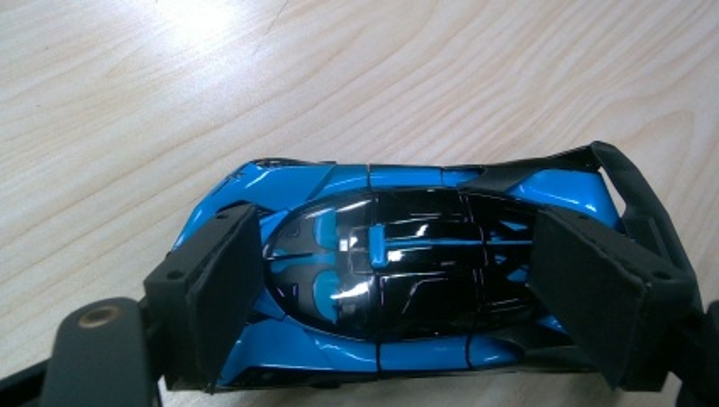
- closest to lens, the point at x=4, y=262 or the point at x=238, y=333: point at x=238, y=333
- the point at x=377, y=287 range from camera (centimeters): 9.8
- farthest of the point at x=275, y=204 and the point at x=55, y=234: point at x=55, y=234
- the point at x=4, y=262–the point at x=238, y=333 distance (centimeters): 10.5
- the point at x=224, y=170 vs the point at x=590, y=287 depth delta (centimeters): 7.3
